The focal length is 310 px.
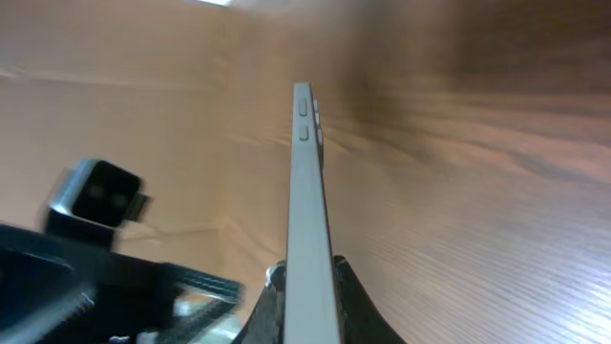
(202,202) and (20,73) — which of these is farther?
(202,202)

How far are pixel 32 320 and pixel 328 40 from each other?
33.6cm

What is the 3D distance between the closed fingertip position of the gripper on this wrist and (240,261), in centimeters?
61.6

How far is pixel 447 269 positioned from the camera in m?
0.228

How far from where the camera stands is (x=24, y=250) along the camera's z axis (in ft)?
0.447

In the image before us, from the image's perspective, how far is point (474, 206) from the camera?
0.680 ft

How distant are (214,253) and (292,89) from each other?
0.615 meters

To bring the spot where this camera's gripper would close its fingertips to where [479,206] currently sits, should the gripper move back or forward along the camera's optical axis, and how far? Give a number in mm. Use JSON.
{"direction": "forward", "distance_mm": 110}

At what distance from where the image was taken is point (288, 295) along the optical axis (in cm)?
6.8

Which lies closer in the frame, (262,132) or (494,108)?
(494,108)

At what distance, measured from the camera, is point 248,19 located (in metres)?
0.569

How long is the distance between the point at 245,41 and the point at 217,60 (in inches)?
8.43

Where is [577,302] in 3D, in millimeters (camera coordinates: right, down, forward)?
(144, 69, 161)

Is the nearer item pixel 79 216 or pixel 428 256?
pixel 79 216

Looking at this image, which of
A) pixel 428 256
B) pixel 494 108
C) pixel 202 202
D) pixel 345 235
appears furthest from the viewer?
pixel 202 202

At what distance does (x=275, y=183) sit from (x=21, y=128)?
570mm

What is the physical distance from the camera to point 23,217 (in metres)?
0.661

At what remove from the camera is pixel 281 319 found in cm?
6.4

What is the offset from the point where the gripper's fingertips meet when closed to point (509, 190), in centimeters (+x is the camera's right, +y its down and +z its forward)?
(12.7, -2.3, 9.3)

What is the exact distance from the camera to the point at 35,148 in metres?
0.653

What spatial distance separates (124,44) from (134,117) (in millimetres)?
164

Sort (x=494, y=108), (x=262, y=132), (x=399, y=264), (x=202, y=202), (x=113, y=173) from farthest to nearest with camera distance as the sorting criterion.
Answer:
(x=202, y=202), (x=262, y=132), (x=399, y=264), (x=113, y=173), (x=494, y=108)

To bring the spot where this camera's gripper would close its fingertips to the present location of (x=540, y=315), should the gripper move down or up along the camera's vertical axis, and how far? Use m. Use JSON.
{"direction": "down", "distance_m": 0.048}

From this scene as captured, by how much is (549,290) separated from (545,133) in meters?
0.087

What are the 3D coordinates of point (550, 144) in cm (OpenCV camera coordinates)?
(13.6, -1.4, 16.8)

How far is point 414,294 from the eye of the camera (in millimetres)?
256

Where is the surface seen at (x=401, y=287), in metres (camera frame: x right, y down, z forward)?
(0.086, 0.101, 0.268)
